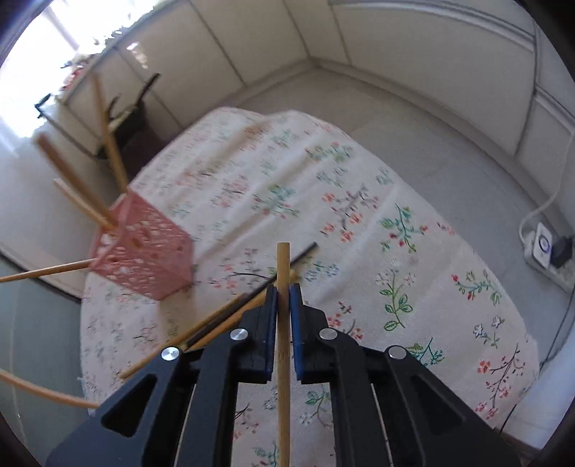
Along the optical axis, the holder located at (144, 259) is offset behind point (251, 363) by 10 cm.
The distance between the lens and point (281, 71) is 96 cm.
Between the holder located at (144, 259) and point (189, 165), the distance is 22 cm.
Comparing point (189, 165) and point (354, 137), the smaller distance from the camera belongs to point (189, 165).
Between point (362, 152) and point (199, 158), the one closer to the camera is point (362, 152).
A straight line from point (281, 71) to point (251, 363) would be 130 cm long.
